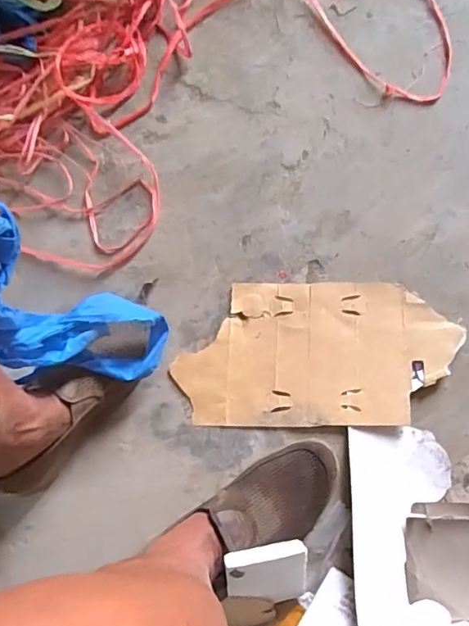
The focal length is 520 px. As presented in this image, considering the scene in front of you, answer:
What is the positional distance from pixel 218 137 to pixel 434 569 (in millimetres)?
647

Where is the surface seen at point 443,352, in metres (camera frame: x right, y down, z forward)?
(0.271, 0.052, 0.641)

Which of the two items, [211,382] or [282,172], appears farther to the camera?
[282,172]

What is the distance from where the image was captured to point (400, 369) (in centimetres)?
64.6

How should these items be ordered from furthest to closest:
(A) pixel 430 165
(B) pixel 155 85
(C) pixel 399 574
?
(B) pixel 155 85 > (A) pixel 430 165 > (C) pixel 399 574

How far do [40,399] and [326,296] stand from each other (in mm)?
366

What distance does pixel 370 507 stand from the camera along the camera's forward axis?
1.981 ft

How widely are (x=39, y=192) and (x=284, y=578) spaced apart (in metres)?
0.630

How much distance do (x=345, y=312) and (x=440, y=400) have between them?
0.555 feet

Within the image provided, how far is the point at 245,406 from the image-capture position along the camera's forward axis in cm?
66.6

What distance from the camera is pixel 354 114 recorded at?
77.2cm

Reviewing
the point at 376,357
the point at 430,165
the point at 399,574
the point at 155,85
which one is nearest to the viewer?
the point at 399,574

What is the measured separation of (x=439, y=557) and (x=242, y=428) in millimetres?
281

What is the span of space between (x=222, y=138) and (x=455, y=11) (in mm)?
429

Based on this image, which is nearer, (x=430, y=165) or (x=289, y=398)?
(x=289, y=398)

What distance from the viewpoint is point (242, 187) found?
2.498 feet

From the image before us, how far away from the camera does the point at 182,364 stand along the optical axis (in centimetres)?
69.7

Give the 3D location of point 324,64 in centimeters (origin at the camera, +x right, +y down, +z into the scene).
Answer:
(14.3, -38.0, 81.6)

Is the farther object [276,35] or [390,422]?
[276,35]

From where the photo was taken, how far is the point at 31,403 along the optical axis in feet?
1.886

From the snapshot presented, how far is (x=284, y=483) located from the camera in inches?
23.27

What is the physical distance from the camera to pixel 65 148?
32.71 inches

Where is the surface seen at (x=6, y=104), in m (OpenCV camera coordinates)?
(-0.327, -0.304, 0.850)
